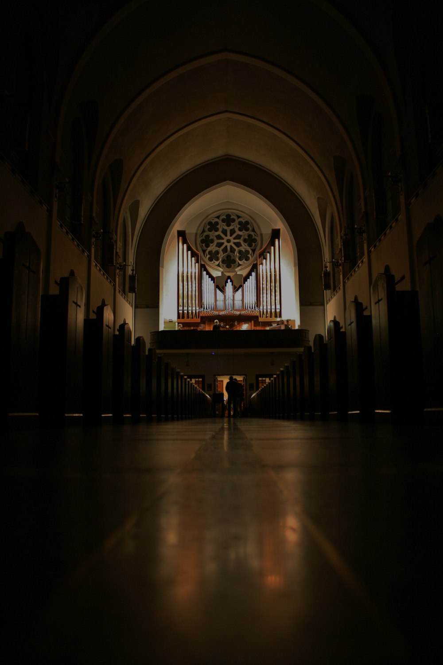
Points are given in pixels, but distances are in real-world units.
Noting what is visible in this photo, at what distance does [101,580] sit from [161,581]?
1.1 inches

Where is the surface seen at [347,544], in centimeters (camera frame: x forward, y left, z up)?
(31, -7, -12)

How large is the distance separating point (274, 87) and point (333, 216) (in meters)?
4.63

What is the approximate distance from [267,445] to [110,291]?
617 inches

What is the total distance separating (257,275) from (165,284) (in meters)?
3.80

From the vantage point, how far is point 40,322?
517cm

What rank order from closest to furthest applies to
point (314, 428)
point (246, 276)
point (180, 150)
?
point (314, 428), point (180, 150), point (246, 276)

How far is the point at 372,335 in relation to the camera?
19.7 feet

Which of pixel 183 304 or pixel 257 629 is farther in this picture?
pixel 183 304

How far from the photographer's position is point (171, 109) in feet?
53.0

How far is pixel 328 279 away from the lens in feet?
58.7

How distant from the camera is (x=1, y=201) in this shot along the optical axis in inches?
334

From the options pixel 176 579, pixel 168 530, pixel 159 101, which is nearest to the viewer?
pixel 176 579

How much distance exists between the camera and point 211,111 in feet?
56.6

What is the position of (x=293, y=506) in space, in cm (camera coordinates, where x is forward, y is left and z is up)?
(45, -6, -15)

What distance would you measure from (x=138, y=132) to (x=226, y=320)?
8169 millimetres

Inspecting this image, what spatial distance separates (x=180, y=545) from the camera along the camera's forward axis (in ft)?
1.00

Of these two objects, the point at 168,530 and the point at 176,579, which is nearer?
the point at 176,579

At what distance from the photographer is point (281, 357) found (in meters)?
21.9

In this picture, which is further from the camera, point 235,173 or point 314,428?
point 235,173

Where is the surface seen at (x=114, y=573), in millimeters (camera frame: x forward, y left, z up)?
(262, 53, -118)

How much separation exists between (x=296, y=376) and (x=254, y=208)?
49.3 feet

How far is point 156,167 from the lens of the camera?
18688 mm
